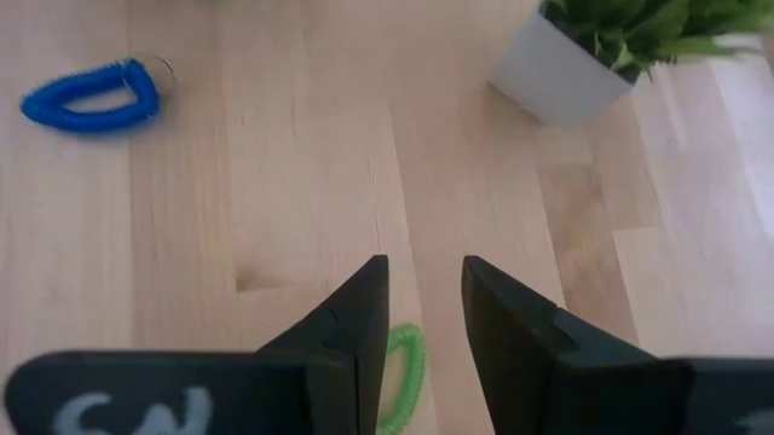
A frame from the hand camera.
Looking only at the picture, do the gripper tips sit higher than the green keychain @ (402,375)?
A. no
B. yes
B
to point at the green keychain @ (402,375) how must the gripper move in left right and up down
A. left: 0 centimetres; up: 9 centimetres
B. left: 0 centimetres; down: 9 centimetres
B
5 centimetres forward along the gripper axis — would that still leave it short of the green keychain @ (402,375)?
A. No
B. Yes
B
